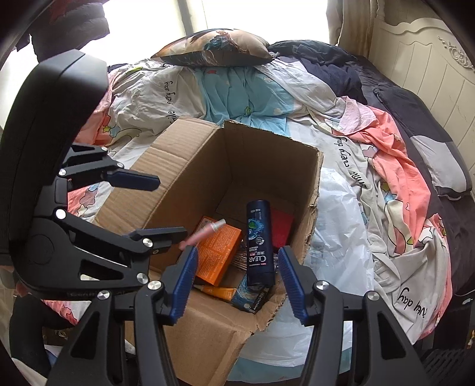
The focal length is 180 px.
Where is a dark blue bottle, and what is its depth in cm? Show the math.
Position in the image: (259, 248)
Edges: (260, 199), (261, 283)
Apparent span = sqrt((261 - 260)^2 + (283 - 199)^2) = 84 px
Actual span: about 13.2 cm
Distance = focal length * actual span / apparent span = 180 * 13.2 / 84 = 28.3 cm
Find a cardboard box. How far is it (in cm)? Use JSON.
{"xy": [211, 169], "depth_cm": 29.8}
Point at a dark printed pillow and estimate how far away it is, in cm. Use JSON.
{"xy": [218, 47], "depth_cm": 41.1}
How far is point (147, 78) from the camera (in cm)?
48.4
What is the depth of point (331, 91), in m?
0.45
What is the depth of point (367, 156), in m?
0.39
